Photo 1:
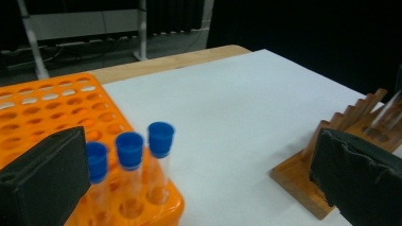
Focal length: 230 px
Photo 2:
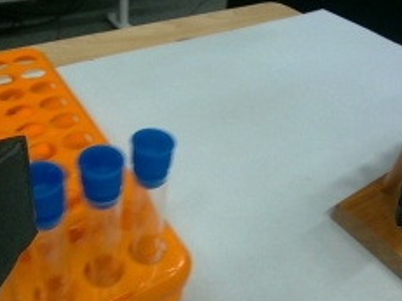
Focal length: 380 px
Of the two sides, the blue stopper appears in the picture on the left.
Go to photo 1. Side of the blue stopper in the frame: left.
